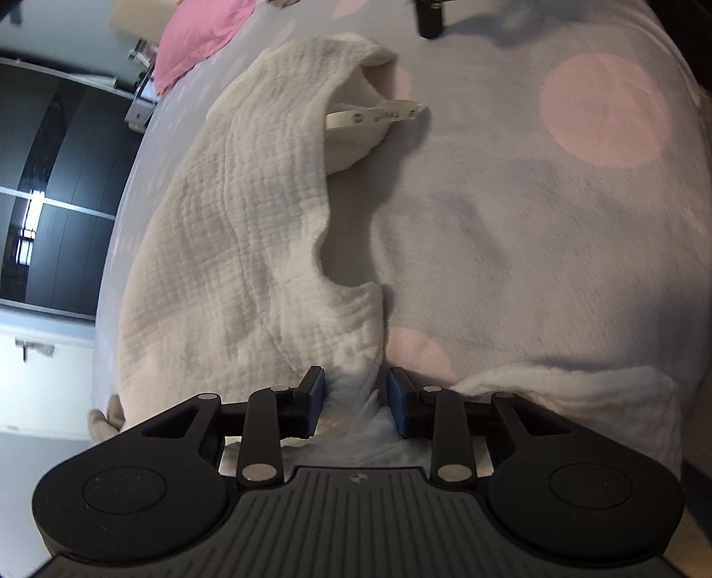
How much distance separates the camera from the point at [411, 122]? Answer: The depth is 14.9 cm.
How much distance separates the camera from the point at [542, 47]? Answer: The depth is 10.5 cm.
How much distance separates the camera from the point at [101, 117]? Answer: The depth is 160.6 cm.
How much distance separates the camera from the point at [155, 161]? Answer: The depth is 66.9 cm.
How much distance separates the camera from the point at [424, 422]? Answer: The depth is 9.5 cm.
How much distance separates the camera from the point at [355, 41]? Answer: The depth is 17.8 cm.
